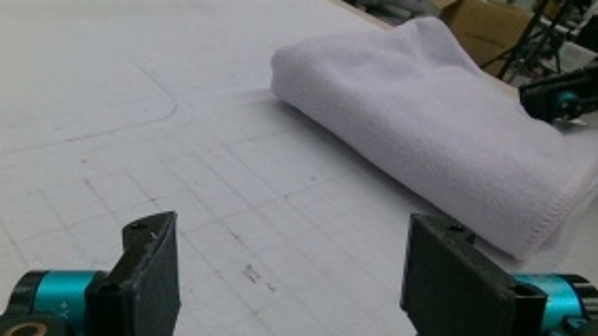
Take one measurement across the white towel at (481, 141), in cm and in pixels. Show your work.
True span ~ 17.2 cm
Endpoints: (315, 38), (580, 203)
Apparent span = sqrt((580 - 315)**2 + (203 - 38)**2) = 312 px
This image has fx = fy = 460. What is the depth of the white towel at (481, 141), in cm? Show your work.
Distance from the camera = focal length * true span / apparent span = 460 * 17.2 / 312 = 25.4 cm
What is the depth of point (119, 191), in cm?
20.3
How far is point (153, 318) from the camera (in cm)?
8.5
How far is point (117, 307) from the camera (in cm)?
7.3
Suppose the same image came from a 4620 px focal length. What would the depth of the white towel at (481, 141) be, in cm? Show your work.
Distance from the camera = focal length * true span / apparent span = 4620 * 17.2 / 312 = 254.7 cm
